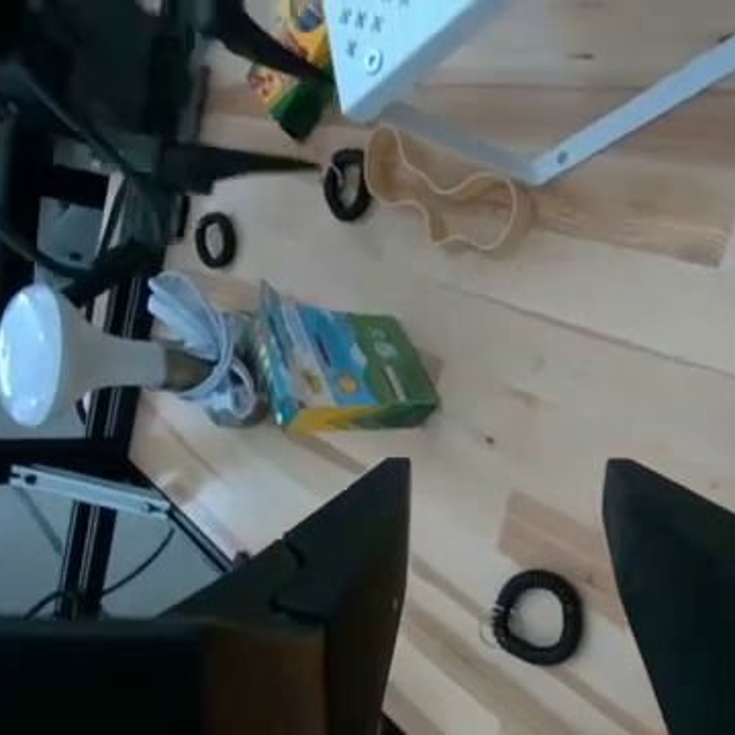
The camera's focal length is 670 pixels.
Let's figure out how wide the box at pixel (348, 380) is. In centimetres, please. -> 11.2
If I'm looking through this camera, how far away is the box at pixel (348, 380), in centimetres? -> 37.3
